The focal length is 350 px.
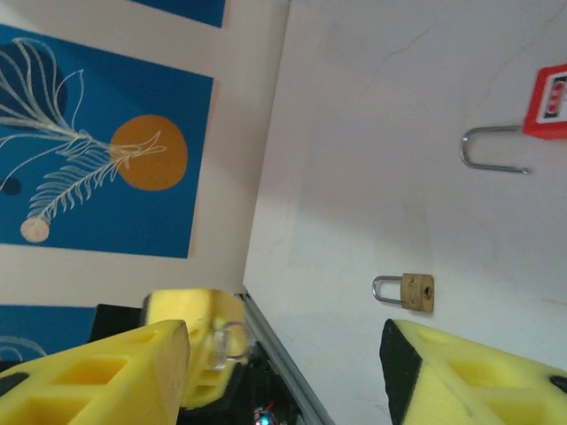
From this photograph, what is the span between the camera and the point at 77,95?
68.9 centimetres

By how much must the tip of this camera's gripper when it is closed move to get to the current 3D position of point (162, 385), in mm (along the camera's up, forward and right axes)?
(-5, -17, -28)

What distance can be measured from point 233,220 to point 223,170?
0.120 metres

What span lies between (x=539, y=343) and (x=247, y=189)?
0.671m

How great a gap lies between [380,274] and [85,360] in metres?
0.308

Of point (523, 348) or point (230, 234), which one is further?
point (230, 234)

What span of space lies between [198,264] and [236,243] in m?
0.102

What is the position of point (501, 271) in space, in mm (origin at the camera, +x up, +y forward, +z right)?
(-39, 228, 145)

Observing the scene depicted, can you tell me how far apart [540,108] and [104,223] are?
75.7cm

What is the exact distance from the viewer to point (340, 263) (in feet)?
1.368

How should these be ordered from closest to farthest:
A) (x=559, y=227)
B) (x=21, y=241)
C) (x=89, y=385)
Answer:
1. (x=89, y=385)
2. (x=559, y=227)
3. (x=21, y=241)

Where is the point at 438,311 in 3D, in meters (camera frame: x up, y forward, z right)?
(-0.078, 0.272, 0.124)

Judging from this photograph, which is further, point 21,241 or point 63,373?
point 21,241

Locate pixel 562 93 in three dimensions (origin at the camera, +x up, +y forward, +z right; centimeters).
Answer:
(6.5, 18.8, 15.3)

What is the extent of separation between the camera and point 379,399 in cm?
32.1

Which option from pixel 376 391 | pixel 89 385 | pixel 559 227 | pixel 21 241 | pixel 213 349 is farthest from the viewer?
pixel 21 241

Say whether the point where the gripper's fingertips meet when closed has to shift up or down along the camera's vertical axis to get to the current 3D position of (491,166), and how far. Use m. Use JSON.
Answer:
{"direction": "up", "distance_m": 0.066}

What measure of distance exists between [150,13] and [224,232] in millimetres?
488

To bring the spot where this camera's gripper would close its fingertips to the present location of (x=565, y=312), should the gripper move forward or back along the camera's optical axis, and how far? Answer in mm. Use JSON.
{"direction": "forward", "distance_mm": 97}

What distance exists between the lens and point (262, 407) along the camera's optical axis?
530 mm

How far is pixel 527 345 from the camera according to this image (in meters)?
0.207

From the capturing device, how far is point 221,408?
18.2 cm

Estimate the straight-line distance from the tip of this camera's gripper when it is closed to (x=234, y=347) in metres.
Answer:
0.082

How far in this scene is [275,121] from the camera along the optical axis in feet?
2.382

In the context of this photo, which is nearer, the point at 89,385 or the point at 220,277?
the point at 89,385

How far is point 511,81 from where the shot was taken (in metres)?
0.238

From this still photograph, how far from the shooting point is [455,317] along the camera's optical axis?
257 millimetres
